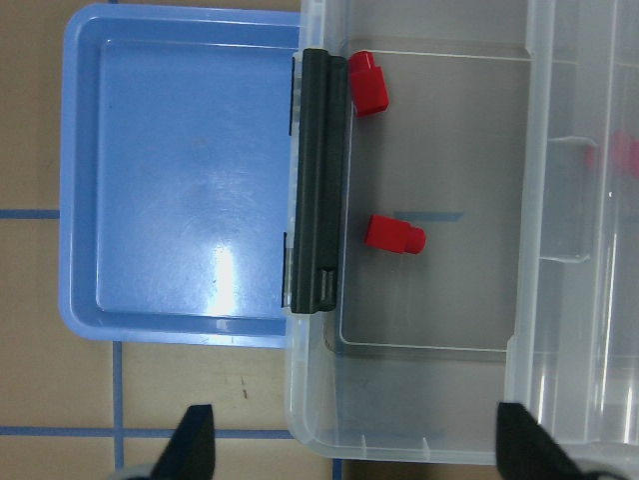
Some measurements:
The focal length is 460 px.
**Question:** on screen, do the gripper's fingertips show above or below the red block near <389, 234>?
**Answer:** Below

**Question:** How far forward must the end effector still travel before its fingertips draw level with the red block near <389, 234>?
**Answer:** Around 29.5 centimetres

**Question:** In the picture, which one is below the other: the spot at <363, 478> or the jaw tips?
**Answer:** The spot at <363, 478>

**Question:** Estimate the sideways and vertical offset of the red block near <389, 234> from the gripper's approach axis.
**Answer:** Right: 5.4 centimetres / up: 3.4 centimetres

